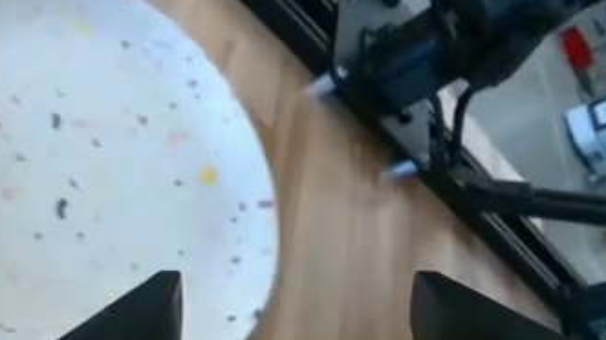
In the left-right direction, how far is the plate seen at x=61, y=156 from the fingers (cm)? 9.8 cm to the left
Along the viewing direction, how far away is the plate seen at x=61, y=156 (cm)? approximately 26.6 cm
